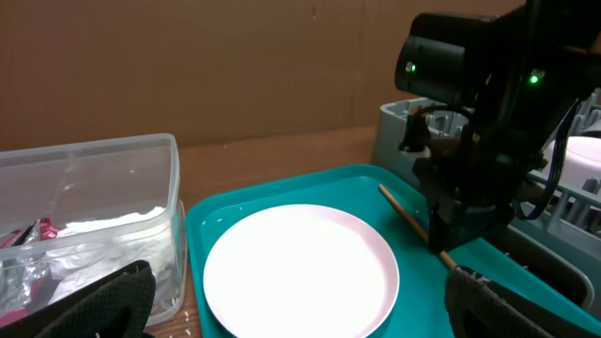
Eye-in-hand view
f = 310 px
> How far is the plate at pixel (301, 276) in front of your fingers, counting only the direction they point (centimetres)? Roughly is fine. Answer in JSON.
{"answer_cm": 15}
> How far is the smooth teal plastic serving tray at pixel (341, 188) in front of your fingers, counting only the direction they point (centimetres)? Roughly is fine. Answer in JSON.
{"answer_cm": 32}
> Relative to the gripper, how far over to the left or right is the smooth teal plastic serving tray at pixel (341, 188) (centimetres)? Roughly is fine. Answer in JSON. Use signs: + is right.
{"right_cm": 6}
